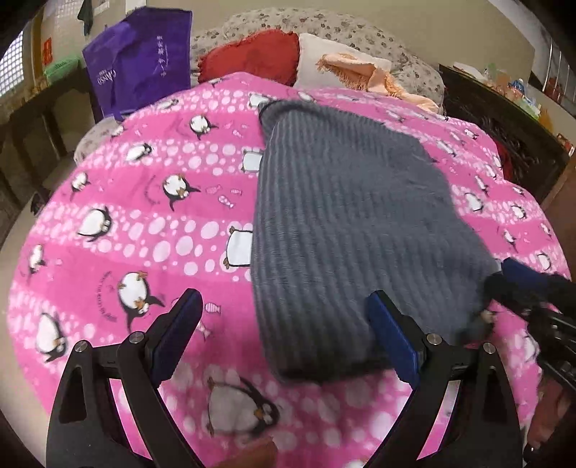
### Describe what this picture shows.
A black robotic gripper reaches toward a dark grey garment lying on a pink penguin-patterned blanket, with cushions and a floral backrest behind it.

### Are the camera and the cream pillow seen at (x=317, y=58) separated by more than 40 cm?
yes

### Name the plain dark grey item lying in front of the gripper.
A folded piece of clothing.

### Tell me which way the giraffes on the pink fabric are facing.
They're penguins, not giraffes.

